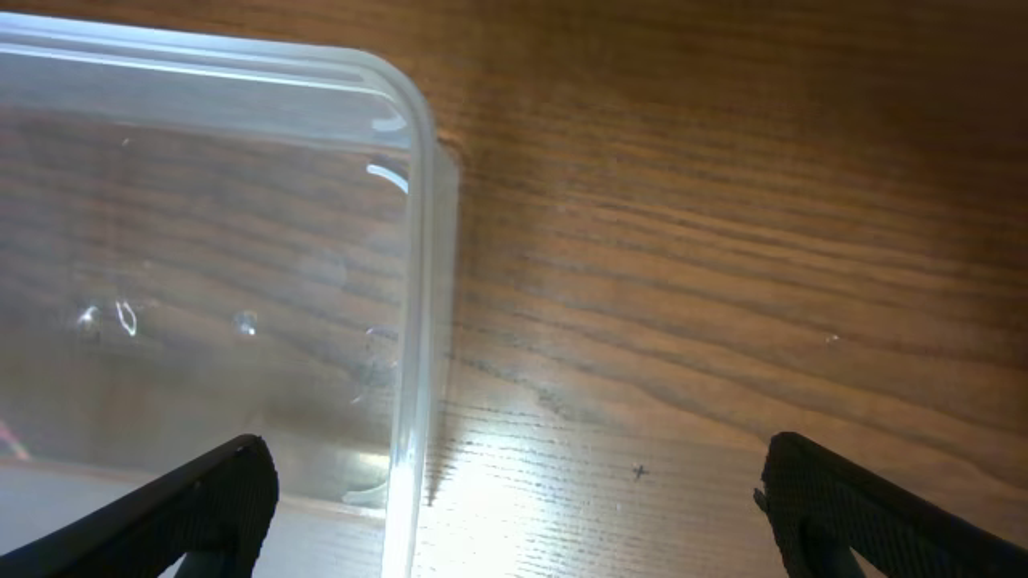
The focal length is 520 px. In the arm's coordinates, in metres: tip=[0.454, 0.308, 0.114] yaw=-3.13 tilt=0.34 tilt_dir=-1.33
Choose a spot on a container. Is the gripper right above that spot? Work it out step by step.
Container: pixel (230, 170)
Going straight down, the gripper lands at: (533, 342)
Gap right in the image ≈ -0.127 m
Gap up in the image ≈ 0.070 m
Image right, in the arm's axes = (cos(yaw), sin(yaw)) = (cos(-3.13), sin(-3.13)) = (-1.000, -0.012)
Image up, in the arm's axes = (-sin(yaw), cos(yaw)) = (0.012, -1.000)
Move = gap right × image right + gap up × image up = -0.127 × (-1.000, -0.012) + 0.070 × (0.012, -1.000) = (0.128, -0.068) m
Goal = tip + move = (0.454, 0.308) + (0.128, -0.068) = (0.582, 0.240) m
Length of the move = √(0.128² + (-0.068)²) = 0.145 m
Lined up (within 0.02 m)? 0.145 ≥ 0.02, so no
